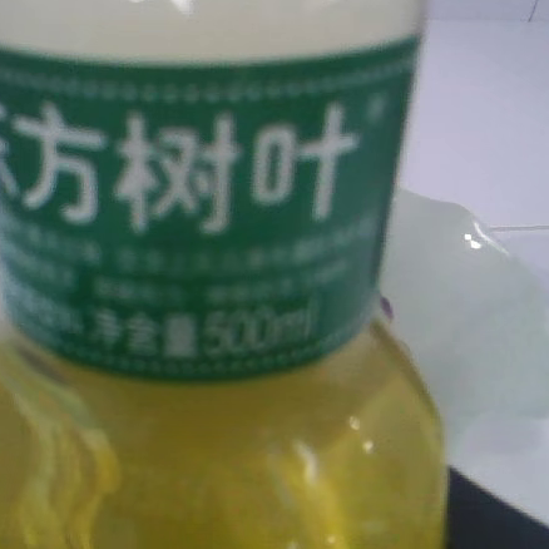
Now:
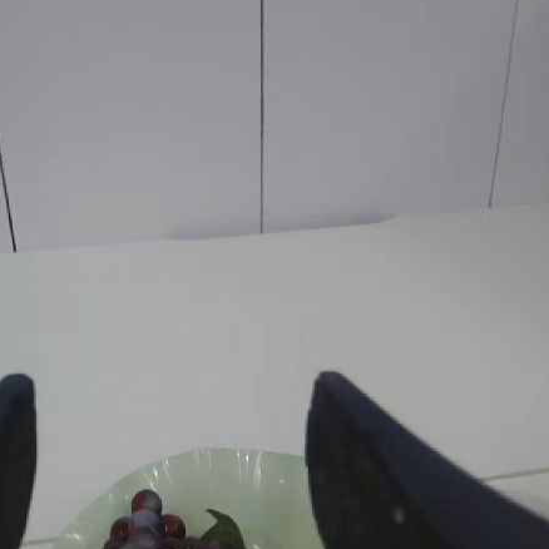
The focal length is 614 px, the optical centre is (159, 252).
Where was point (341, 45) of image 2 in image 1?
out of view
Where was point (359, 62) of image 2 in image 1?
out of view
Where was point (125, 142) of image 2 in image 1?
out of view
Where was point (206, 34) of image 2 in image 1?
out of view
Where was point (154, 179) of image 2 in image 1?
out of view
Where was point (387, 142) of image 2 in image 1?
out of view
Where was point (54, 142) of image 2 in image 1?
out of view
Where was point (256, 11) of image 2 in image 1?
out of view
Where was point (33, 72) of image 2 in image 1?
out of view
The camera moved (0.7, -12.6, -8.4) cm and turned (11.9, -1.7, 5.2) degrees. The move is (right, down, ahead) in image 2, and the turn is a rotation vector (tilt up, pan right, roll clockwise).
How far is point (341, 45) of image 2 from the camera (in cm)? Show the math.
Same point in image 1: out of view, so can't triangulate
Depth ≈ 88.8 cm
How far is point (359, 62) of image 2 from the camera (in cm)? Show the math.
Same point in image 1: out of view, so can't triangulate
Depth ≈ 90.0 cm
